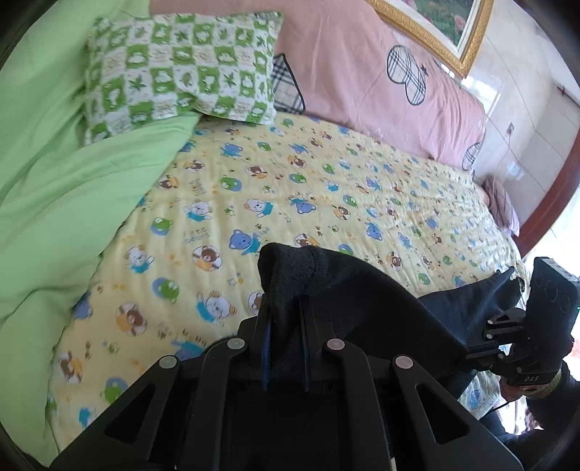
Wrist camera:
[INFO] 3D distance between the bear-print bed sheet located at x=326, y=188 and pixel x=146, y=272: 287 mm
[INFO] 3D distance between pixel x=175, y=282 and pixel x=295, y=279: 136 mm
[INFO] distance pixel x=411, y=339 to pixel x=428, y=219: 365 mm
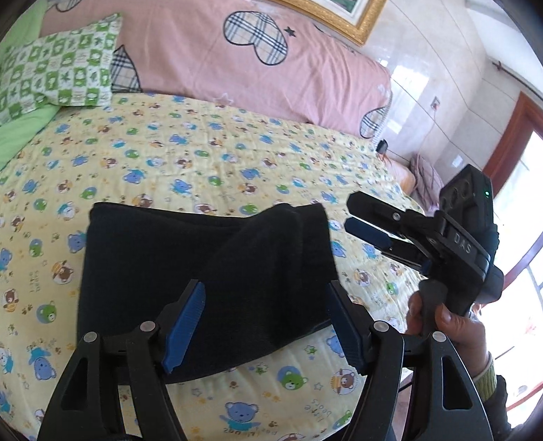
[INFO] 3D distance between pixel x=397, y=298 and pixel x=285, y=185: 280 mm
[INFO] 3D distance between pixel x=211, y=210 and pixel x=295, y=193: 163 mm
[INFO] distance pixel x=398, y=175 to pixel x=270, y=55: 1108 mm
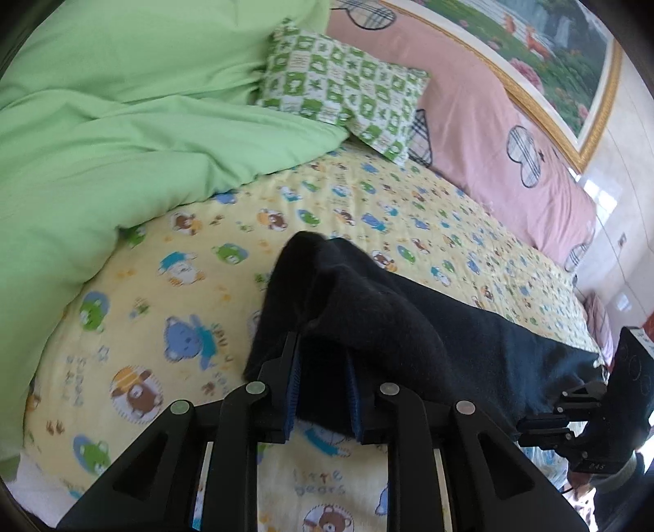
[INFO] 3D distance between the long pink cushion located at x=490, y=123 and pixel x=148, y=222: 734 mm
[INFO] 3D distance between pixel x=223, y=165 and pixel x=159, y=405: 221 mm
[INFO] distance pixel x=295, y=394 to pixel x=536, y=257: 919 mm
